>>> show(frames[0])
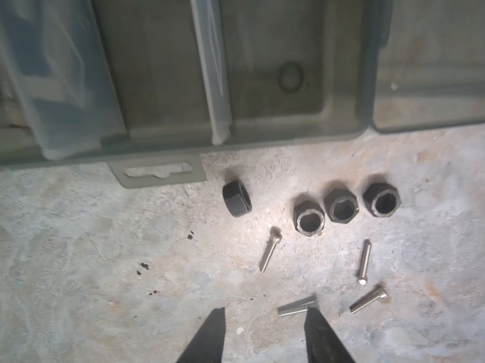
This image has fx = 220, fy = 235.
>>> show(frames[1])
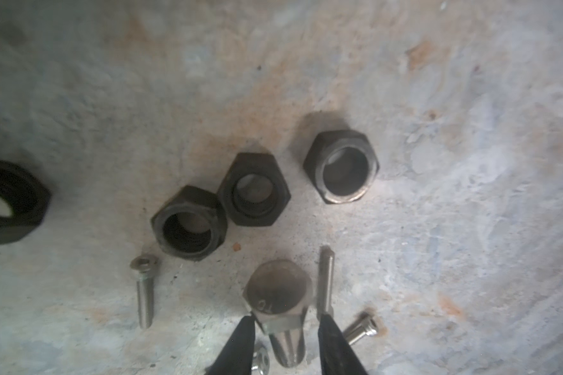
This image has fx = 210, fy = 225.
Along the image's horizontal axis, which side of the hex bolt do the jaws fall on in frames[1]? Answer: Right
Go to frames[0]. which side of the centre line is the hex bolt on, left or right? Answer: Right
